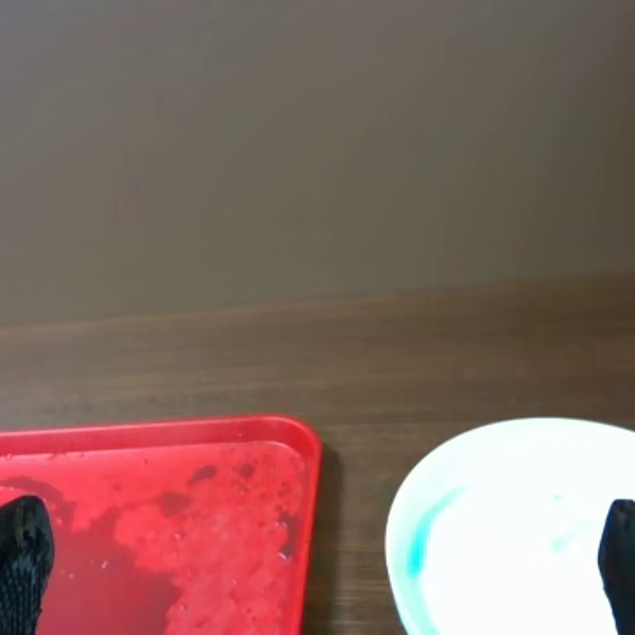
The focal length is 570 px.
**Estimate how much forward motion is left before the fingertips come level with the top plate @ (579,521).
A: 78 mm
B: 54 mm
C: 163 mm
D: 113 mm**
C

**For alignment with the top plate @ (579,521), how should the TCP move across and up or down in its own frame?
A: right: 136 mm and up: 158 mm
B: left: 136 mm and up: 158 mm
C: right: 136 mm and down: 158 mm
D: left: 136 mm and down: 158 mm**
C

